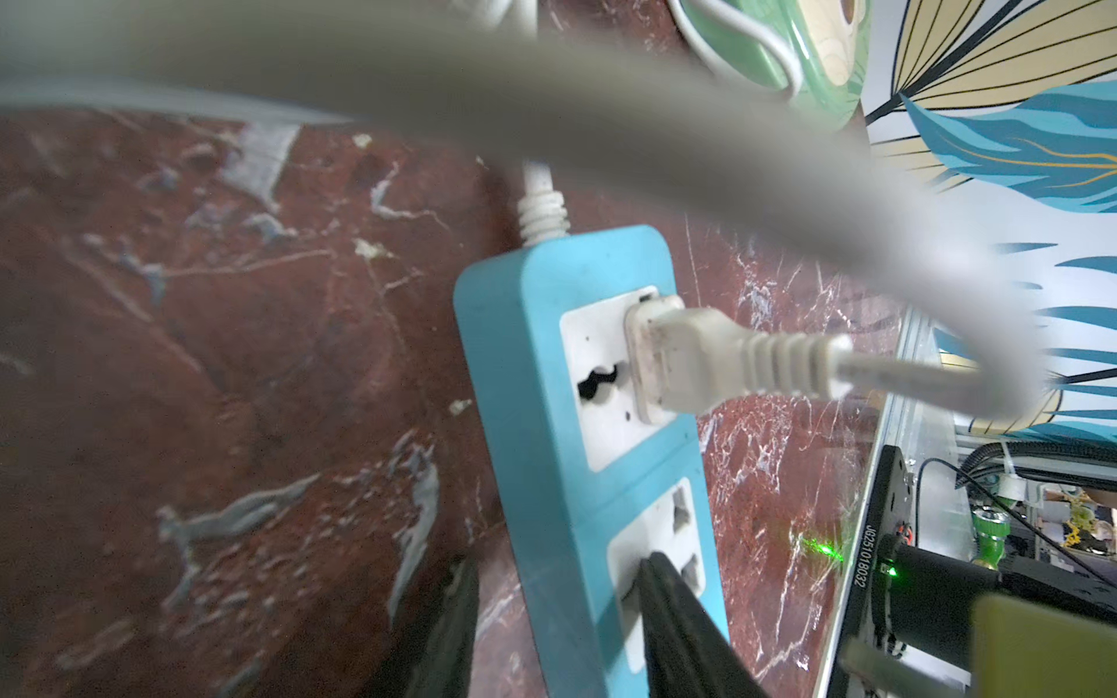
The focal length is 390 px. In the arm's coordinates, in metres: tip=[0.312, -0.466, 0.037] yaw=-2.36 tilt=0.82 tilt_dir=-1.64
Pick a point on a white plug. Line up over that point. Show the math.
White plug: pixel (704, 362)
Where the gripper would land: (556, 568)
Gap right in the picture ≈ 0.015 m
Gap up in the picture ≈ 0.047 m
Picture right, in the arm's axes = (cos(yaw), sin(yaw)) = (cos(-2.36), sin(-2.36)) = (-0.710, -0.704)
Picture up, in the arm's axes = (-sin(yaw), cos(yaw)) = (0.704, -0.710)
Move = gap right × picture right + gap up × picture up = 0.015 × (-0.710, -0.704) + 0.047 × (0.704, -0.710) = (0.022, -0.044) m
New position = tip + move = (0.312, -0.466) + (0.022, -0.044) = (0.334, -0.510) m
Distance to move = √(0.022² + (-0.044)²) = 0.049 m
Already lined up (within 0.02 m)? 0.049 ≥ 0.02, so no
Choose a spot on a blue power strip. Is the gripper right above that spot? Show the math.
Blue power strip: pixel (568, 505)
Where the gripper would land: (556, 568)
Gap right in the picture ≈ -0.006 m (measured parallel to the ground, though from here the point appears right of the landing spot)
Gap up in the picture ≈ 0.019 m
Picture right, in the arm's axes = (cos(yaw), sin(yaw)) = (cos(-2.36), sin(-2.36)) = (-0.710, -0.704)
Picture up, in the arm's axes = (-sin(yaw), cos(yaw)) = (0.704, -0.710)
Move = gap right × picture right + gap up × picture up = -0.006 × (-0.710, -0.704) + 0.019 × (0.704, -0.710) = (0.018, -0.009) m
New position = tip + move = (0.312, -0.466) + (0.018, -0.009) = (0.330, -0.475) m
Distance to move = √(0.018² + (-0.009)²) = 0.02012 m
Lined up (within 0.02 m)? 0.02012 ≥ 0.02, so no
